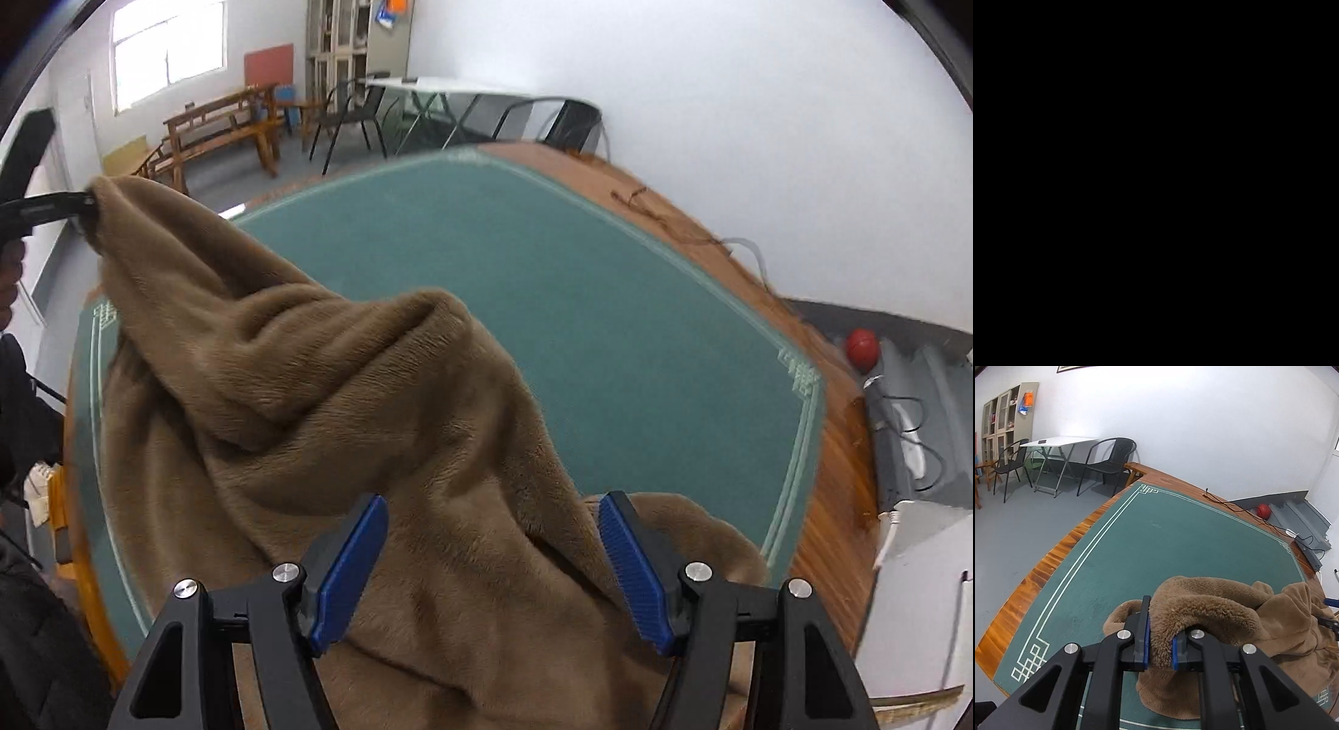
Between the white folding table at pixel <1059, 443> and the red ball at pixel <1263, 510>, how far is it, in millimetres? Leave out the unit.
2566
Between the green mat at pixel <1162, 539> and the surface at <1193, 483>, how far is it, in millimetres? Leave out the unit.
1831
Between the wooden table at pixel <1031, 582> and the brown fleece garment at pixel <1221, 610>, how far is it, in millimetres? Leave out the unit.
332
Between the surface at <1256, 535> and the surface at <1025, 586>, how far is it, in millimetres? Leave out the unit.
780
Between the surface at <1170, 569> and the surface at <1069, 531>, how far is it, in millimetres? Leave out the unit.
1407
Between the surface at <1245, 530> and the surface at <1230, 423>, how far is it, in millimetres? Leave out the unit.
1666
